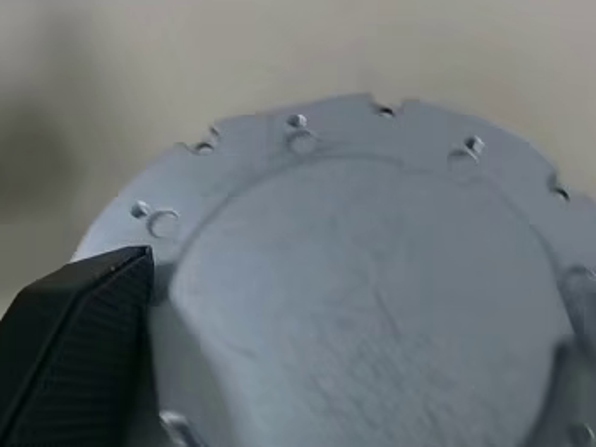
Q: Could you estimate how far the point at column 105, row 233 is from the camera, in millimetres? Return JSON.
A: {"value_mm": 103}
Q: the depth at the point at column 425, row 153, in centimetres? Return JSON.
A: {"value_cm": 10.6}
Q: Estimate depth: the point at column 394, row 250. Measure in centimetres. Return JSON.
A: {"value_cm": 9.6}
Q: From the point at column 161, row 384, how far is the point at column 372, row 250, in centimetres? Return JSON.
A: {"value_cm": 3.4}
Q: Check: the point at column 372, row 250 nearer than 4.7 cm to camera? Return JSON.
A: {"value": false}
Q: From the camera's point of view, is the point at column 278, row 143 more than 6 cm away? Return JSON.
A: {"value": true}
